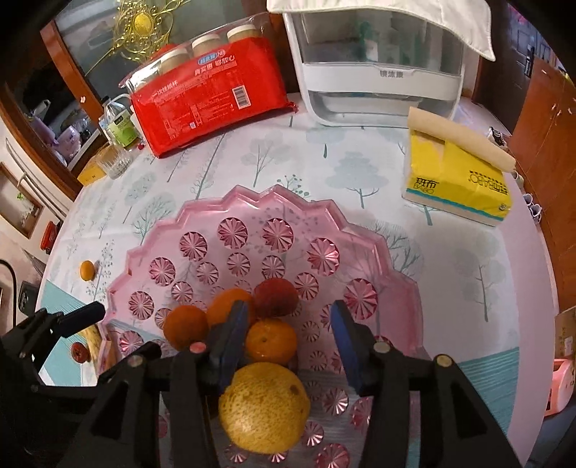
the red speckled fruit at (274, 296) how wide
Use mm. A rough figure will do. Leave out the unit.
34
